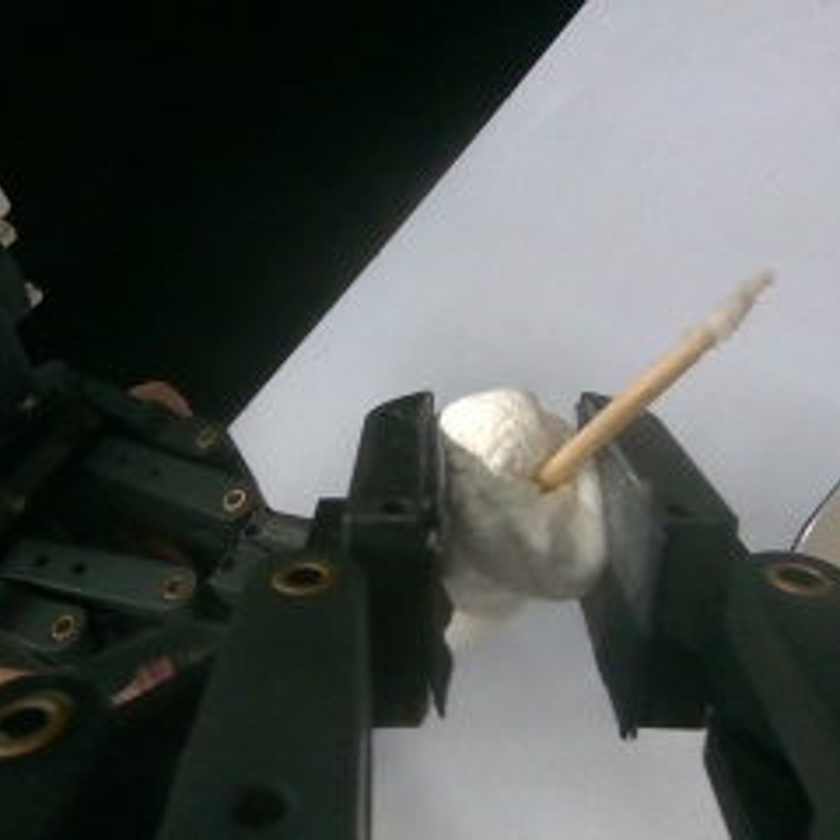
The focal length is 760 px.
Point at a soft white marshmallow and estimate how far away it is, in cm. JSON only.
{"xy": [519, 533], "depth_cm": 9.1}
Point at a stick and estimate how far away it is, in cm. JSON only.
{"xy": [575, 460], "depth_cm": 9.1}
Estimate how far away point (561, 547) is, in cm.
9.2
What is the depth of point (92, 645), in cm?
15.4
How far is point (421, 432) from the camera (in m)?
0.09
